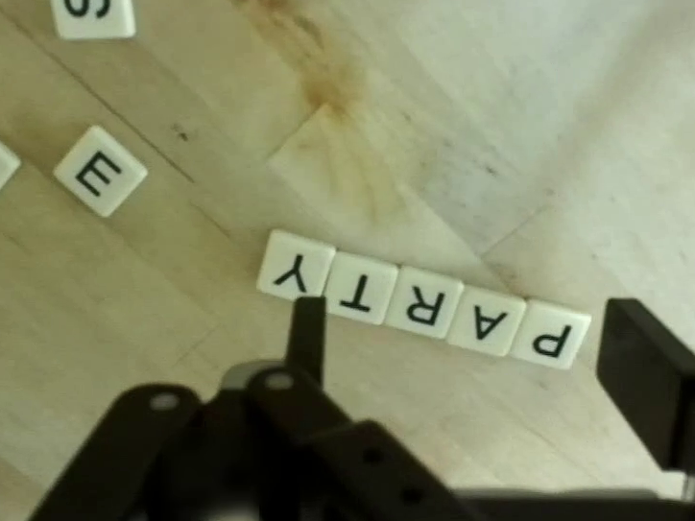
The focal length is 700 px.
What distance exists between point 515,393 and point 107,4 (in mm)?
157

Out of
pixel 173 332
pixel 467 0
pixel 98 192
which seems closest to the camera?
pixel 467 0

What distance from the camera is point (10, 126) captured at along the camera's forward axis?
18.7cm

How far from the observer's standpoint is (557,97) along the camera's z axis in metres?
0.178

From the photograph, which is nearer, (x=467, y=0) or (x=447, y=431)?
(x=467, y=0)

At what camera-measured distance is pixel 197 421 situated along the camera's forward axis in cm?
11.2

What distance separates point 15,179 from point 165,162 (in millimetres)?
43

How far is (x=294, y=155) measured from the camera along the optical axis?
18.8 cm

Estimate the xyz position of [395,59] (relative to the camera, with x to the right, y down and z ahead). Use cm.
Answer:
(1.2, -5.0, 17.6)

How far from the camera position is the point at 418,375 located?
0.704 ft

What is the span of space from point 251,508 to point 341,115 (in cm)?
10.3

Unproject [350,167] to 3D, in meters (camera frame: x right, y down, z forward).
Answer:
(0.001, -0.025, 0.188)

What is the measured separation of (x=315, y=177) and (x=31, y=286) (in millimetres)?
92

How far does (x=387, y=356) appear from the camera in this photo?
21.2 cm

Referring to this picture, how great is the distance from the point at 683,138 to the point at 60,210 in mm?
168

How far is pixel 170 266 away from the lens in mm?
203

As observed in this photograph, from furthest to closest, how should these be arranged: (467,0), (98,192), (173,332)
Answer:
(173,332) → (98,192) → (467,0)

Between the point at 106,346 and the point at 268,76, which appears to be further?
the point at 106,346

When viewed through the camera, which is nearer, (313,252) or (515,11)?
(515,11)

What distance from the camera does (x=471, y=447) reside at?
0.738ft

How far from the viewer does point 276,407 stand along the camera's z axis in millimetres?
114

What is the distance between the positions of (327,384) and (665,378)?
0.106 metres

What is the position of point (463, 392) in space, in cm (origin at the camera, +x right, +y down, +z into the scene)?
(3.5, 4.1, 21.7)
